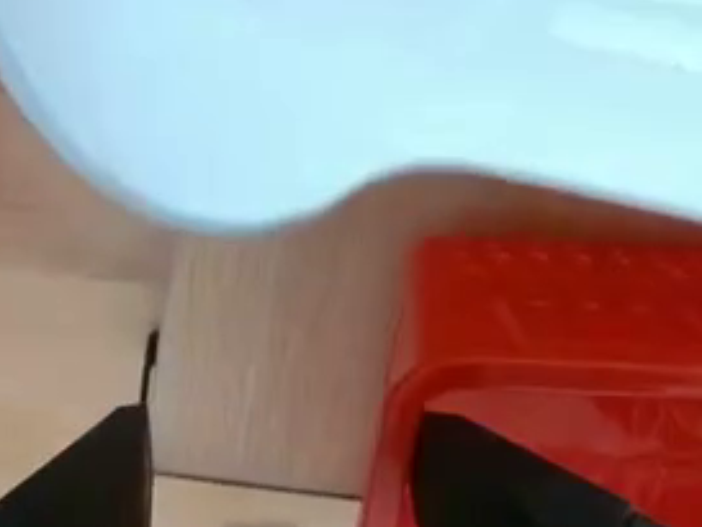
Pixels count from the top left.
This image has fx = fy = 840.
Of the spot at pixel column 399, row 487 and the spot at pixel column 338, row 438, the one sitting further away is the spot at pixel column 338, row 438.
From the viewpoint of this photo, the pale shelf at column 271, row 381 is 16.8cm away.
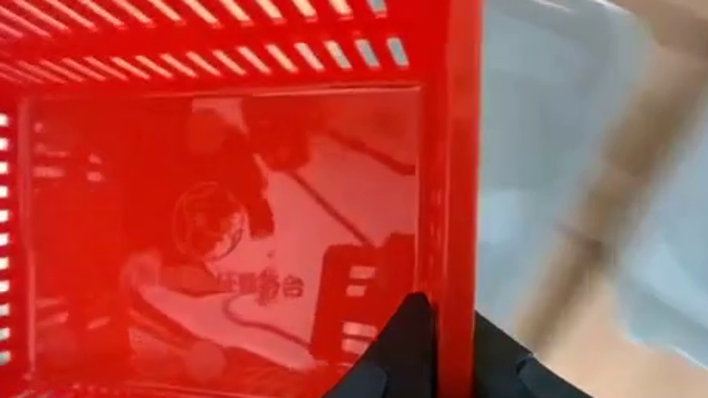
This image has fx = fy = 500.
Of the spot at pixel column 498, row 121 and the red basket at column 205, row 209, the one sitting further away is the spot at pixel column 498, row 121.
From the viewpoint of this photo, the spot at pixel column 625, row 56 is 29.3cm away.
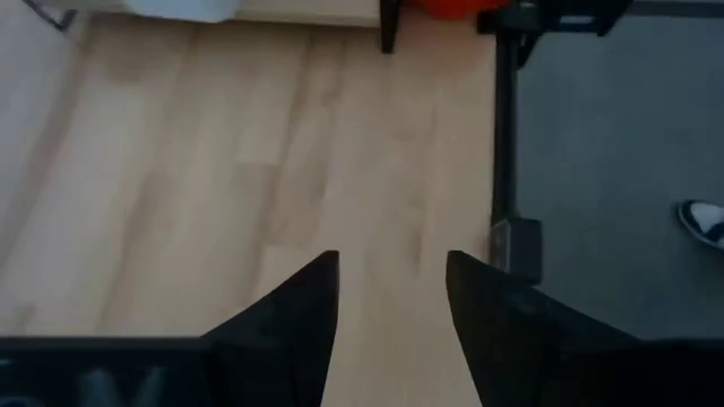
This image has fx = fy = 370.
Of the spot at pixel column 632, row 74 and the spot at pixel column 67, row 210, the one sitting further away is the spot at pixel column 632, row 74.
From the viewpoint of this photo, the spot at pixel column 97, row 79 is 40.8cm away.
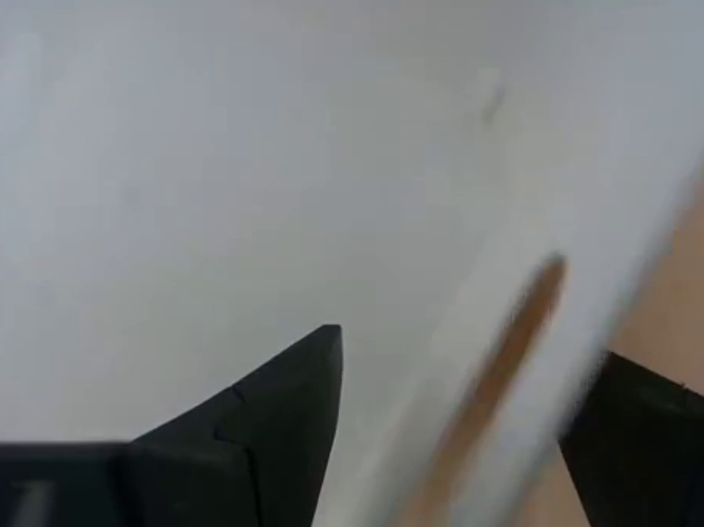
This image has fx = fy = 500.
From the viewpoint of this photo, the spot at pixel column 533, row 119 is 13.0cm away.
